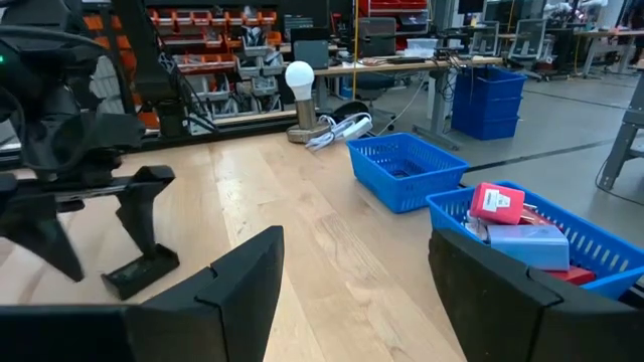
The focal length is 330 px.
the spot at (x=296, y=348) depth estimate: 25.0 cm
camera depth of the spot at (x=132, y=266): 32.8 cm
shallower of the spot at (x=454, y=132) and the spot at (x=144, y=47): The spot at (x=144, y=47)
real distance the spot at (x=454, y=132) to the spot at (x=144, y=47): 309.7 cm
